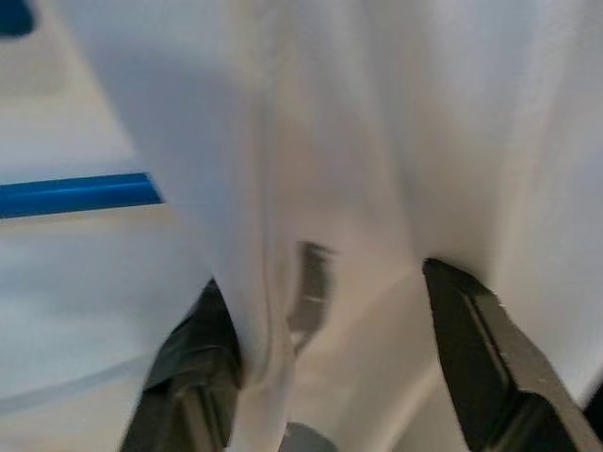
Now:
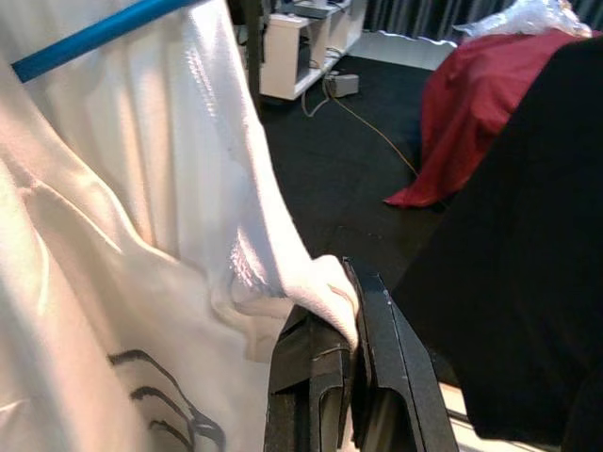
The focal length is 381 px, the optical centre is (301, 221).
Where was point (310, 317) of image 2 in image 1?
on the gripper
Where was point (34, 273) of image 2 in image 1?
out of view
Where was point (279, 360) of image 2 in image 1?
on the gripper
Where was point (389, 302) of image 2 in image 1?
on the gripper
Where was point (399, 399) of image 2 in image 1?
on the gripper
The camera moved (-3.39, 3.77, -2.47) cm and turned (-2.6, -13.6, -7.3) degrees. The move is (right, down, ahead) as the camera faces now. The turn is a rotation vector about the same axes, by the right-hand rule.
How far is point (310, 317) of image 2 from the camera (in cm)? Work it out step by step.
Same point in image 1: it moves with the camera, so can't triangulate
Estimated depth ≈ 7.5 cm
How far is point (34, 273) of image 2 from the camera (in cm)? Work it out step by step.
Same point in image 1: out of view, so can't triangulate
Estimated depth ≈ 11.8 cm
